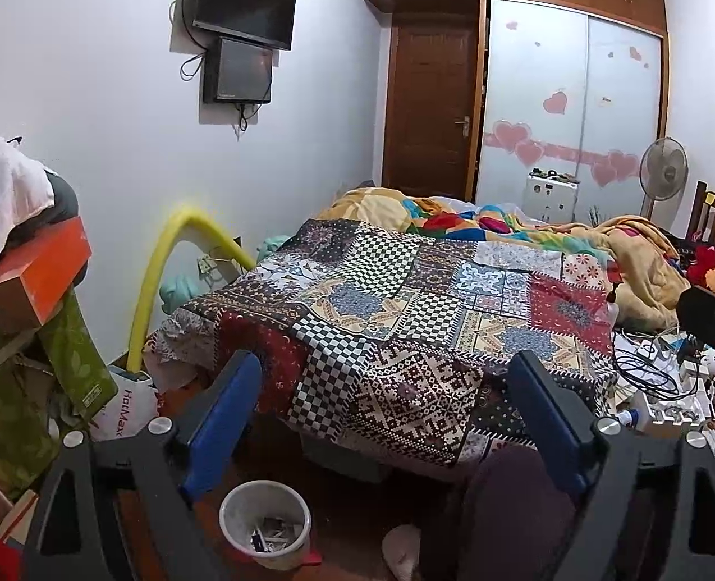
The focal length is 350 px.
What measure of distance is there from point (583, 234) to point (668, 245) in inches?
17.77

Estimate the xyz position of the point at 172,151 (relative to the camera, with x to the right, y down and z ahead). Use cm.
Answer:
(-74.4, -52.4, 113.6)

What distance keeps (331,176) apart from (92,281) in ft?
6.328

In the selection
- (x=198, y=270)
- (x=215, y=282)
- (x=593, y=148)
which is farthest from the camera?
(x=593, y=148)

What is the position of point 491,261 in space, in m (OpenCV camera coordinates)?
(0.379, -0.079, 0.918)

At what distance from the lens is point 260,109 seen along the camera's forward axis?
155.8 centimetres

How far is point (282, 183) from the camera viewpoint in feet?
6.354

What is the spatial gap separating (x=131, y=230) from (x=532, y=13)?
9.355 ft

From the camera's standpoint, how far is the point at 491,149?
2252 mm

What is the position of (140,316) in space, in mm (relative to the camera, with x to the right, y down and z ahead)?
(-835, 116, 1129)

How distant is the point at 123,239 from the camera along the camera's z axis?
3.377 ft

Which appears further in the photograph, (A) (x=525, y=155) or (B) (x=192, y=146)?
(A) (x=525, y=155)

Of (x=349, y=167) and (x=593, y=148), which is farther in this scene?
(x=349, y=167)

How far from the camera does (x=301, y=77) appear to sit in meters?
1.790

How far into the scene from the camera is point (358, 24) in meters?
2.212

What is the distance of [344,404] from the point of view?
0.591 m

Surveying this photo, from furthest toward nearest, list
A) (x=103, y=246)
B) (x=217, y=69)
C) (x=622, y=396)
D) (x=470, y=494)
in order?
1. (x=217, y=69)
2. (x=103, y=246)
3. (x=622, y=396)
4. (x=470, y=494)

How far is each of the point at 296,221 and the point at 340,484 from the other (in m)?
1.716

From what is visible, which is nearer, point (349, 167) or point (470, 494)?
point (470, 494)

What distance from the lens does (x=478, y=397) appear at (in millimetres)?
563

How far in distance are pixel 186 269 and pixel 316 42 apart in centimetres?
162.8

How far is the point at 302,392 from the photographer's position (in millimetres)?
615

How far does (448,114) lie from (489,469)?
3.091 meters
